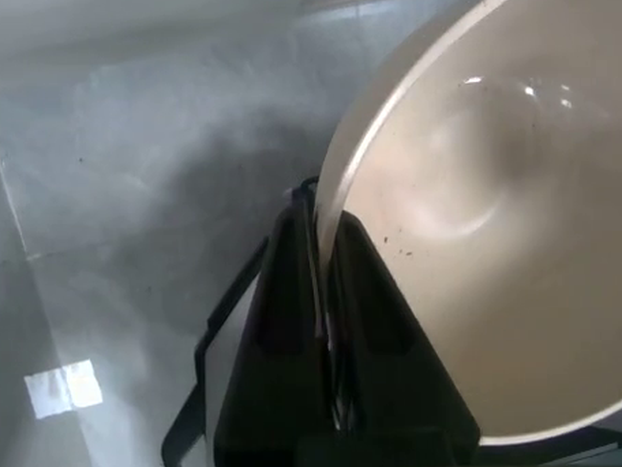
Pixel (90, 12) to pixel (141, 30), how far, in mm? Roughly is fine. Format: JSON

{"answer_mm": 84}

Checking: how far is pixel (90, 12) from my camera right now, in mm? Roughly is fine. Format: JSON

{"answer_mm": 404}

What distance is there between pixel (254, 48) and pixel (318, 34), in mm? Roughly is fine. Format: JSON

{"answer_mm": 95}

Tell which is farther away: pixel (141, 30) or pixel (281, 83). Format: JSON

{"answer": "pixel (281, 83)"}

What's the range from the camera to pixel (126, 366), in mm? Roughly is fine. Format: JSON

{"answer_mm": 704}

